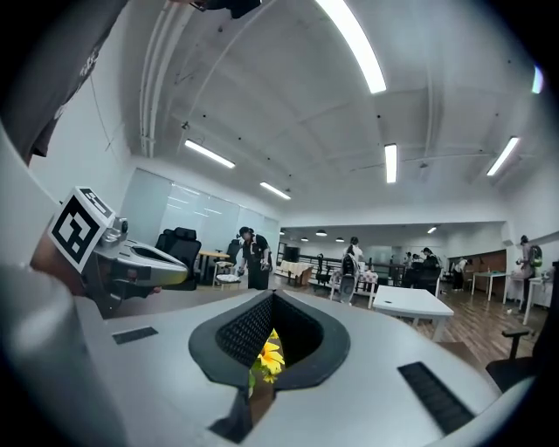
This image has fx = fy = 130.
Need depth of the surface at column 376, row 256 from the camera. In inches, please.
174in.
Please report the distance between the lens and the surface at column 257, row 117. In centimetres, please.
252cm.
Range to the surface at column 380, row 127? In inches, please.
81in.
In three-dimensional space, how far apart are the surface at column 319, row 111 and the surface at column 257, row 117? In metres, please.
1.38m.
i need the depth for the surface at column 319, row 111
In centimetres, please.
215cm.
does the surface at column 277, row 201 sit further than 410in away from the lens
No.
